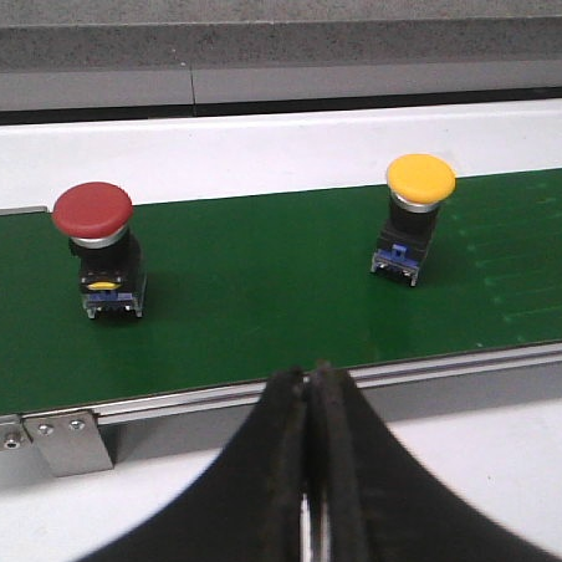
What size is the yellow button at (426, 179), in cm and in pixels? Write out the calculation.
Actual size: about 3.6 cm
Edge pixels: (387, 179), (455, 179)
Size in the image = 455 - 387 = 68 px
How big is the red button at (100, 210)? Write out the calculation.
Actual size: about 3.7 cm
Edge pixels: (54, 210), (132, 210)
Size in the image = 132 - 54 = 78 px
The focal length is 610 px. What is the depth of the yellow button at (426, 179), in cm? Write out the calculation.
Depth = focal length * actual size / size in the image = 610 * 3.6 / 68 = 32.3 cm
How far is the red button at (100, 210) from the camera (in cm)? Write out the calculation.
Depth = focal length * actual size / size in the image = 610 * 3.7 / 78 = 28.9 cm
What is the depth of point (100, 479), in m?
0.357
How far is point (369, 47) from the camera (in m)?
0.557
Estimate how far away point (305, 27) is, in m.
0.534
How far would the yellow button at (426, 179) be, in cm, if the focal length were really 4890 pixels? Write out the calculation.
Depth = focal length * actual size / size in the image = 4890 * 3.6 / 68 = 258.9 cm
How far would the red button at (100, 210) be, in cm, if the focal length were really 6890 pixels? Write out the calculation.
Depth = focal length * actual size / size in the image = 6890 * 3.7 / 78 = 326.8 cm
